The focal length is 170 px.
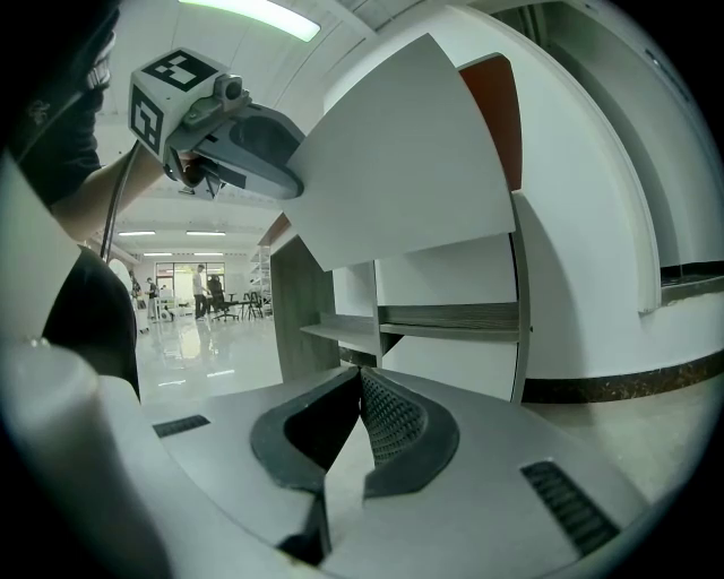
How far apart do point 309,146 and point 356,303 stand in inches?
30.99

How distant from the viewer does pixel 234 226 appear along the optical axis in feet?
14.258

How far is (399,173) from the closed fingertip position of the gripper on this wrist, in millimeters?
143

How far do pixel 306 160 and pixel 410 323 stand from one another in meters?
0.248

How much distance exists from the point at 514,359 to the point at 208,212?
5.463 meters

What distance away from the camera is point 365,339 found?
0.543 metres

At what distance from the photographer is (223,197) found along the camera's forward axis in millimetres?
2950

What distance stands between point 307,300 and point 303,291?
0.050 meters

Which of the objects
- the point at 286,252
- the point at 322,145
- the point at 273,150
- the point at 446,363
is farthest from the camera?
the point at 286,252

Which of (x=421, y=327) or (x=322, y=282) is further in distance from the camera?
(x=322, y=282)

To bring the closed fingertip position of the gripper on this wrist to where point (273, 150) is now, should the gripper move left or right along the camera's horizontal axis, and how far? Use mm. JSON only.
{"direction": "left", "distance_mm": 88}

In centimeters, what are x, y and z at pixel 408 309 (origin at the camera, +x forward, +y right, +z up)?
(25.1, 7.1, -3.3)

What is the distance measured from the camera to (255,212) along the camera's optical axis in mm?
3784

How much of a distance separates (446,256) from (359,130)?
0.166 meters

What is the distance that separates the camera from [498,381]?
0.167 m

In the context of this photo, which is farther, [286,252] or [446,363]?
[286,252]

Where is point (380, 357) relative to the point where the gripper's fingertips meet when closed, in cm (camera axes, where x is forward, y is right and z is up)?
(17.7, 4.0, -7.0)

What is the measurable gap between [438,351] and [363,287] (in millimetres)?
636

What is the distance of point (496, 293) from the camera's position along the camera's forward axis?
0.164m

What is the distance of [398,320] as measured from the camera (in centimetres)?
27.0

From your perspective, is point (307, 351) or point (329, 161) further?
point (307, 351)

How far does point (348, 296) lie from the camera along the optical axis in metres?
0.919

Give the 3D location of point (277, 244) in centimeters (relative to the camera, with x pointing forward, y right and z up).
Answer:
(64.3, -34.0, 17.2)

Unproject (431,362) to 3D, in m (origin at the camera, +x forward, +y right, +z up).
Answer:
(0.232, 0.104, -0.112)

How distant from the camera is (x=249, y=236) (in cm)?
495.3

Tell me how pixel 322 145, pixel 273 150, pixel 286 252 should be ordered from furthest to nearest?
1. pixel 286 252
2. pixel 273 150
3. pixel 322 145

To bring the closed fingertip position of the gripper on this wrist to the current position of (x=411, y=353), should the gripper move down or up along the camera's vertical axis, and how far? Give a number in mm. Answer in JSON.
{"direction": "down", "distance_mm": 51}
